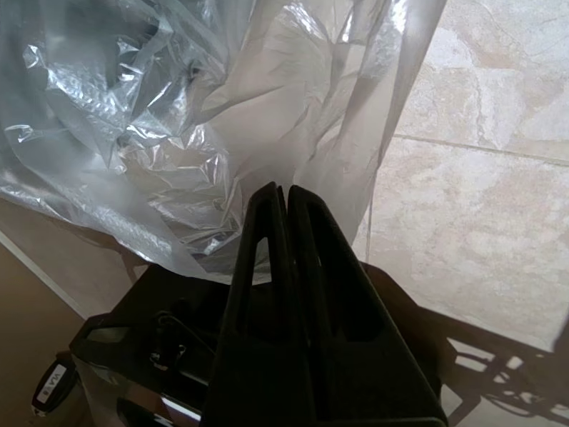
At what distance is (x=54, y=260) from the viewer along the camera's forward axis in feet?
3.367

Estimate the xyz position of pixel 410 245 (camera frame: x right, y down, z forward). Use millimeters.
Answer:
(141, 37, 532)

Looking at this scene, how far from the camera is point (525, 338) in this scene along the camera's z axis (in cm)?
56.9

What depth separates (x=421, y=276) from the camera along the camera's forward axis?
561 mm

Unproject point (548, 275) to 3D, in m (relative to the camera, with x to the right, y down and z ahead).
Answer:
(0.266, 0.063, 0.483)

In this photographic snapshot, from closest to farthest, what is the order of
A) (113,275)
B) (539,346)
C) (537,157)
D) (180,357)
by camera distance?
(537,157), (180,357), (539,346), (113,275)

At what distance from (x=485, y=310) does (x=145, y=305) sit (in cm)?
41.5

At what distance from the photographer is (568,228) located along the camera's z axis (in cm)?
43.4

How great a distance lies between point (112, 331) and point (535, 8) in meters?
0.509

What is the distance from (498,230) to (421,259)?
9.7 centimetres

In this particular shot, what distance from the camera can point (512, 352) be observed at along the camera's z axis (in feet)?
1.967

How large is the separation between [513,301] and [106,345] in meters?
0.459

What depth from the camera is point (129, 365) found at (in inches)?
18.31

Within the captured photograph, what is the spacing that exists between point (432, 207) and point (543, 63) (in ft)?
0.571

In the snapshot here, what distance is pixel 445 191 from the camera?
1.502 ft

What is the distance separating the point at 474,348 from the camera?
626 millimetres

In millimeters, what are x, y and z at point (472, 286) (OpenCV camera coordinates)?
(213, 84, 541)

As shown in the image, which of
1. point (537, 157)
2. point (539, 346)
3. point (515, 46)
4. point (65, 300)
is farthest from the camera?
point (65, 300)

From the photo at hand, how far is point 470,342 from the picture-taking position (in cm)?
61.8

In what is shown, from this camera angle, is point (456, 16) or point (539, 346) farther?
point (539, 346)

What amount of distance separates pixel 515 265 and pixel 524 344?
0.147m

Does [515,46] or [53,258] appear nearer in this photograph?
[515,46]

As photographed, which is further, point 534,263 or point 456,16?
point 534,263
